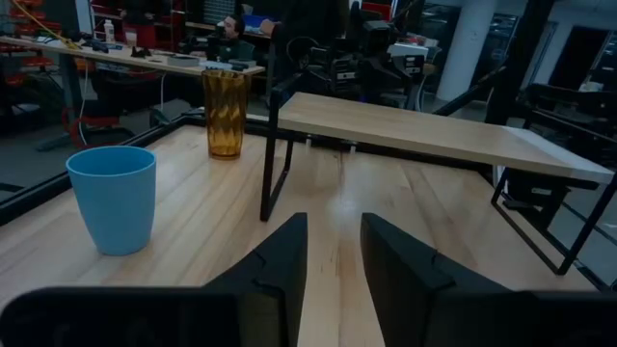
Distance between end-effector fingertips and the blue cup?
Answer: about 27.4 cm
